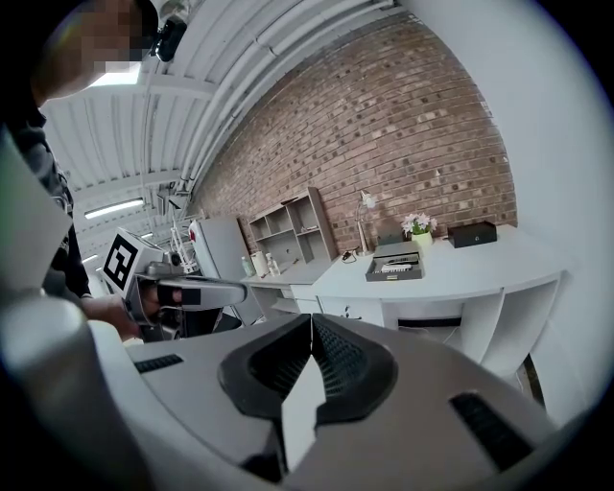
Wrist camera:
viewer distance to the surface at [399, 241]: 0.8 m
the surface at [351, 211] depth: 1.1 m
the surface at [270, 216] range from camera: 1.4 m
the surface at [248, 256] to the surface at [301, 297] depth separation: 0.9 m
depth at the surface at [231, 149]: 1.6 m
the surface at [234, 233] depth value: 1.8 m
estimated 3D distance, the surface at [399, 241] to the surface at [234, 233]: 1.9 m
